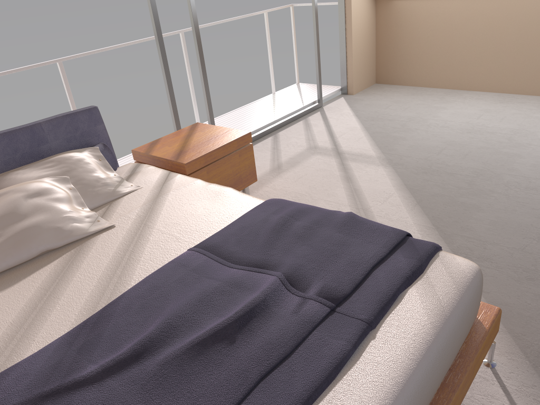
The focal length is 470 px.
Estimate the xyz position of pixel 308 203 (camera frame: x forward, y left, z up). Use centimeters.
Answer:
(346, -28, -1)

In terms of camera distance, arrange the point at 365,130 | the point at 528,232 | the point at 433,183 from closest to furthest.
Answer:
the point at 528,232 < the point at 433,183 < the point at 365,130

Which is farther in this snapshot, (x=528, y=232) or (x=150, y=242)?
(x=528, y=232)

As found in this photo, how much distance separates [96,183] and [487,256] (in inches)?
87.4

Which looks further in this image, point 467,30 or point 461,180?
point 467,30

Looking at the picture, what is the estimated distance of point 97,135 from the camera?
2911mm

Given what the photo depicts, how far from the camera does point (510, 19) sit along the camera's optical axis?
16.3 feet

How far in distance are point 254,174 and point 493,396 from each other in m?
2.11

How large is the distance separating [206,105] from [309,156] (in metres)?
1.04

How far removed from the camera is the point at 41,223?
2.11 m

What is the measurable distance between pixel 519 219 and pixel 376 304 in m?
1.92

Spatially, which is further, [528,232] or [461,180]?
[461,180]

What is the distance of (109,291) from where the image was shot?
179 cm

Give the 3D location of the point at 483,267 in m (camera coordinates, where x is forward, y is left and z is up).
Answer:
(2.59, -1.18, -0.36)

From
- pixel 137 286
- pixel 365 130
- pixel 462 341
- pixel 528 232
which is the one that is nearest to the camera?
pixel 462 341

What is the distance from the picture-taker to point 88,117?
9.40 feet

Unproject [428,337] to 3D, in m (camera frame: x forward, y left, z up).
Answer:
(1.43, -0.49, -0.41)

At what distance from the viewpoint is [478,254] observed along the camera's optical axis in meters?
2.70

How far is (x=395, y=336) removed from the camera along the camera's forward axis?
144 cm

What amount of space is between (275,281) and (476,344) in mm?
778

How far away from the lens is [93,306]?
1.72 m

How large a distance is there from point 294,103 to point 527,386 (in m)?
4.22

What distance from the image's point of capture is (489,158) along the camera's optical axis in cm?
381
